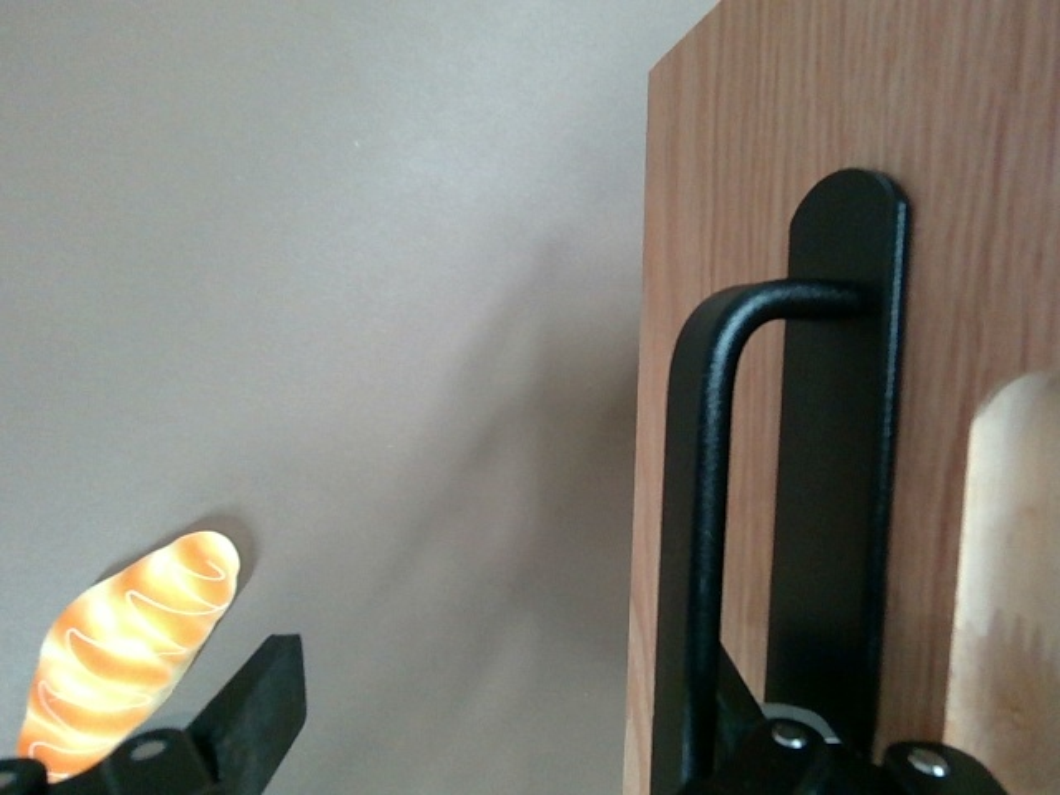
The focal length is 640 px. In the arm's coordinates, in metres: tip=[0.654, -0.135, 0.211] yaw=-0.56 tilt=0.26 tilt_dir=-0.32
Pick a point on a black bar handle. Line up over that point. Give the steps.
Black bar handle: at (696, 497)
Going straight down, the gripper lands at: (421, 463)
Error right in the picture ≈ 0.024 m
Error up in the picture ≈ 0.042 m, after correcting for the viewing angle (in raw pixels, the point is below the landing spot)
Picture right, in the arm's axes = (cos(yaw), sin(yaw)) = (cos(-0.56), sin(-0.56)) = (0.847, -0.531)
Picture up, in the arm's axes = (-sin(yaw), cos(yaw)) = (0.531, 0.847)
Move = error right * picture right + error up * picture up = 0.024 * (0.847, -0.531) + 0.042 * (0.531, 0.847) = (0.043, 0.023) m
Target = tip + move = (0.654, -0.135) + (0.043, 0.023) = (0.697, -0.112) m
Length of the move = sqrt(0.043^2 + 0.023^2) = 0.049 m
Lined up before the move (within 0.02 m)? 0.049 >= 0.02, so no
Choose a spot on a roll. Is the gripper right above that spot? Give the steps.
Roll: at (133, 646)
Going straight down, the gripper lands at: (421, 463)
Error right in the picture ≈ -0.142 m
Error up in the picture ≈ -0.077 m
Picture right, in the arm's axes = (cos(yaw), sin(yaw)) = (cos(-0.56), sin(-0.56)) = (0.847, -0.531)
Picture up, in the arm's axes = (-sin(yaw), cos(yaw)) = (0.531, 0.847)
Move = error right * picture right + error up * picture up = -0.142 * (0.847, -0.531) + (-0.077) * (0.531, 0.847) = (-0.161, 0.010) m
Target = tip + move = (0.654, -0.135) + (-0.161, 0.010) = (0.493, -0.125) m
Length of the move = sqrt((-0.161)^2 + 0.010^2) = 0.161 m
Lined up (within 0.02 m)? 0.161 >= 0.02, so no
